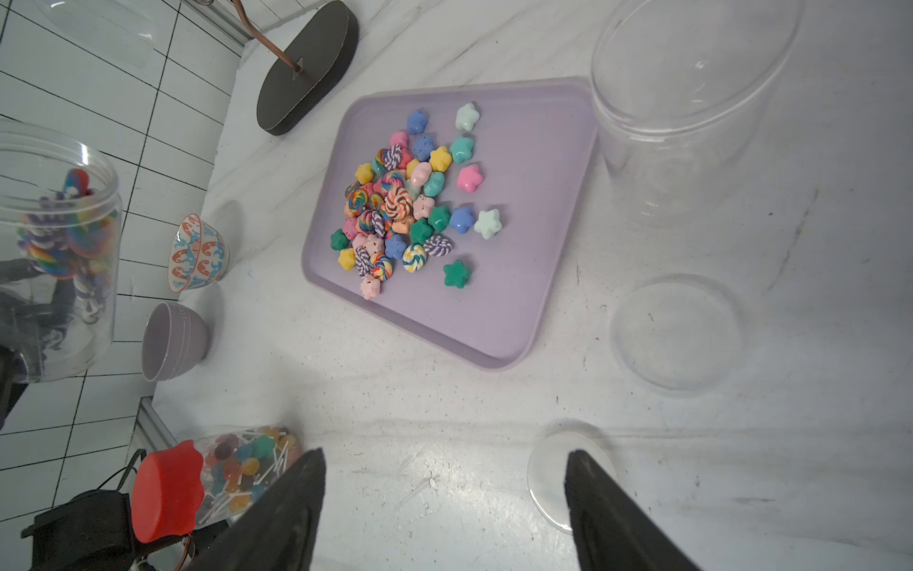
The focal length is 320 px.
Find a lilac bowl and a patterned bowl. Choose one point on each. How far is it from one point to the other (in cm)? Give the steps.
Lilac bowl: pixel (176, 338), depth ~ 47.2 cm
Patterned bowl: pixel (198, 262), depth ~ 48.8 cm
Difference across the image ~ 10.7 cm
Depth difference = 48.8 - 47.2 = 1.6 cm
Distance = sqrt(difference across the image**2 + depth difference**2) = sqrt(10.7**2 + 1.6**2) = 10.8 cm
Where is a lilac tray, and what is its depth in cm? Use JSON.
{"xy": [534, 133], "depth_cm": 27.1}
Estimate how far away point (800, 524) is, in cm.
16.1
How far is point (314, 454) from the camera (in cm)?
8.7
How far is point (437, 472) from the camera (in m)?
0.272
